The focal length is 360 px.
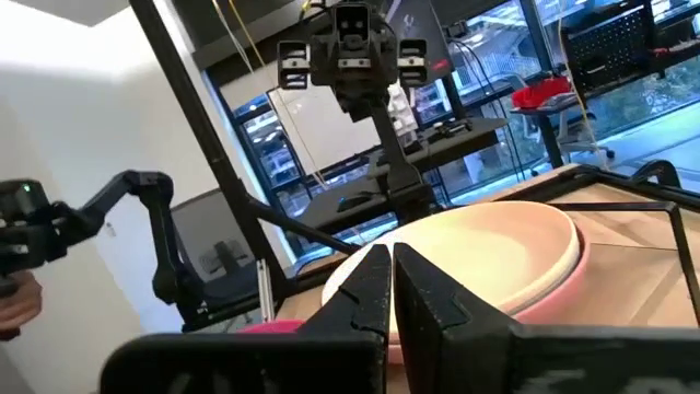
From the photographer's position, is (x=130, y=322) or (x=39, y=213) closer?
(x=39, y=213)

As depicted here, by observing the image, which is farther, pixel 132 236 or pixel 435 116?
pixel 435 116

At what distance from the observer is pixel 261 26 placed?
336.6cm

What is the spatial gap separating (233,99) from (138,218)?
1.491m

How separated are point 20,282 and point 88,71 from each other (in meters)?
2.911

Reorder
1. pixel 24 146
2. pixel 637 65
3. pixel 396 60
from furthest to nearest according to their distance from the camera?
pixel 24 146, pixel 637 65, pixel 396 60

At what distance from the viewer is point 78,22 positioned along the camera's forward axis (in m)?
2.836

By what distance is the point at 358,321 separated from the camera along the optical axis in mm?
61

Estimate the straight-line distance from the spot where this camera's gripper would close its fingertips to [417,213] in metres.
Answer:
0.680

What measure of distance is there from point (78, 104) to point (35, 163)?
1.878 feet

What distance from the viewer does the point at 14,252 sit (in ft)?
1.842

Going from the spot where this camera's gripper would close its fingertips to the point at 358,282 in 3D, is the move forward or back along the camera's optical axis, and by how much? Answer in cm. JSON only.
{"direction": "back", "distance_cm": 3.3}

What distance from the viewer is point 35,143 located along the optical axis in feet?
7.739

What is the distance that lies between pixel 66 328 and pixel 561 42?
3.965 m

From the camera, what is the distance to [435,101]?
3446mm

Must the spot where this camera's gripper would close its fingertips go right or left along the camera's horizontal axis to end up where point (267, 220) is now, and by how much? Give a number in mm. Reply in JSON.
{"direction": "left", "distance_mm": 211}

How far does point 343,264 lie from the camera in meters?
0.320

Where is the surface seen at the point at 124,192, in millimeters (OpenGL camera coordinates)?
(-525, 13, -792)

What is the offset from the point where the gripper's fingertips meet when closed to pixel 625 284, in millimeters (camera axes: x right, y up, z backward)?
(154, -35, -108)

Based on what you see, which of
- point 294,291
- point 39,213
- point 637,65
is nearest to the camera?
point 39,213

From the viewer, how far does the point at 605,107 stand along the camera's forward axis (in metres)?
3.410

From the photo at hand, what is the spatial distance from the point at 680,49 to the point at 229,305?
2.758 m

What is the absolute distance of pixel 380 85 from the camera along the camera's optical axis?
44.9cm

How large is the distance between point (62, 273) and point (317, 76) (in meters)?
3.099

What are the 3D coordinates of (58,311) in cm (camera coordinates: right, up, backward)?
(-224.5, -85.1, -263.6)

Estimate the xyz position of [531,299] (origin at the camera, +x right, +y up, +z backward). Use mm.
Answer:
(88, -52, -180)
